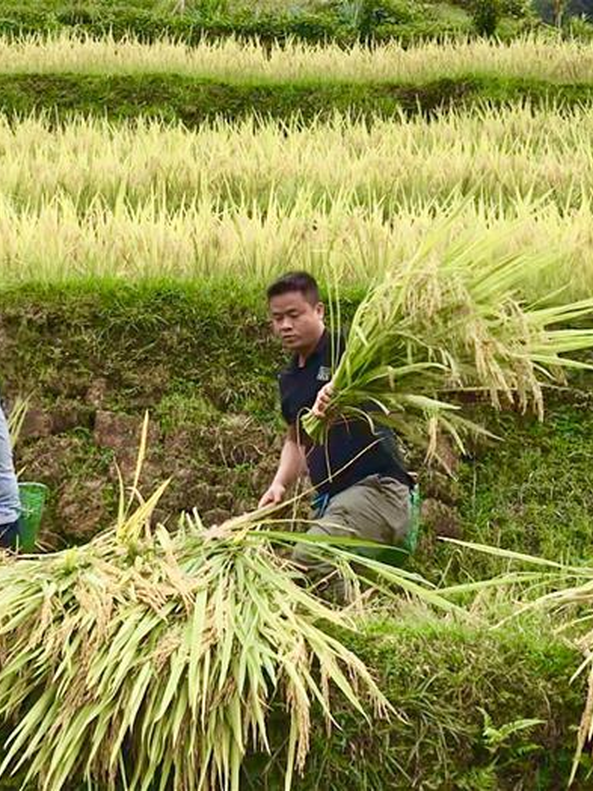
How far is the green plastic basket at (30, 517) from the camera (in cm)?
424.6
